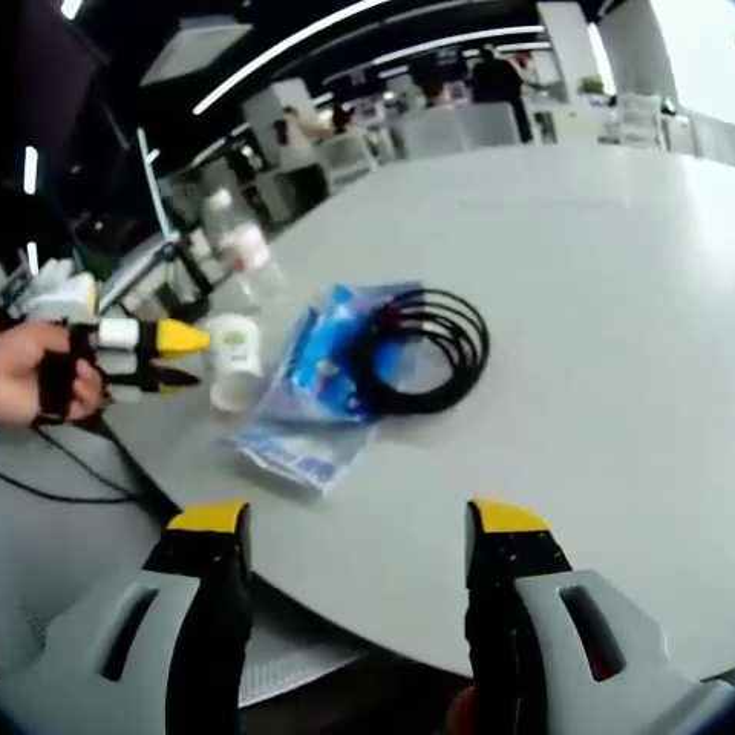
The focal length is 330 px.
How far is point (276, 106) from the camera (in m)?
3.046
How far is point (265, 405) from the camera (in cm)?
26.3
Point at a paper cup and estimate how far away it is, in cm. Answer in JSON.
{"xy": [233, 362], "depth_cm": 27.3}
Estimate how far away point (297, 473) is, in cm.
20.1
